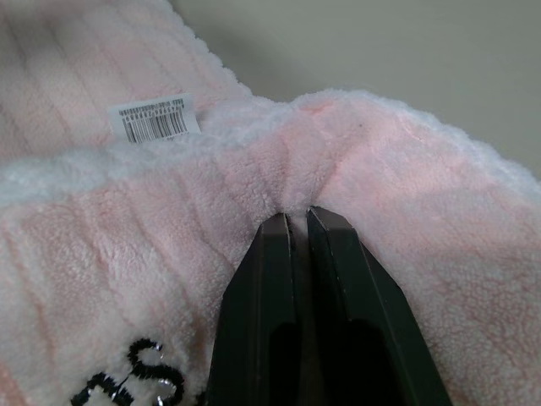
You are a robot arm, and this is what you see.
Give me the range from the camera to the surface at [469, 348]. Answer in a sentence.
Measured from the camera, the surface at [469, 348] is 7 cm away.
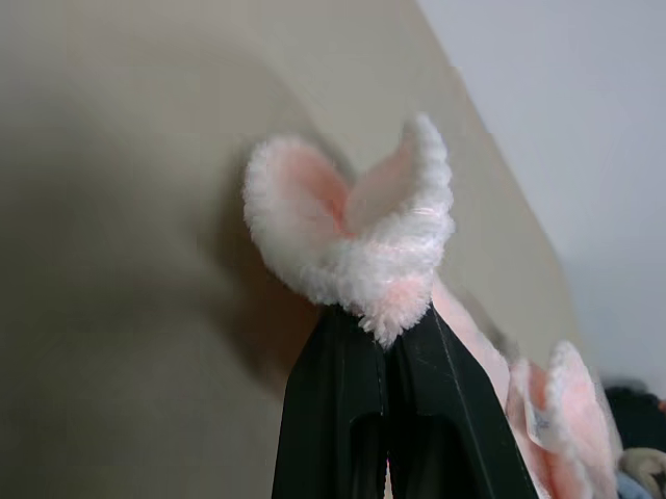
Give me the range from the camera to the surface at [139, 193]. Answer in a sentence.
Measured from the camera, the surface at [139, 193] is 10 cm away.
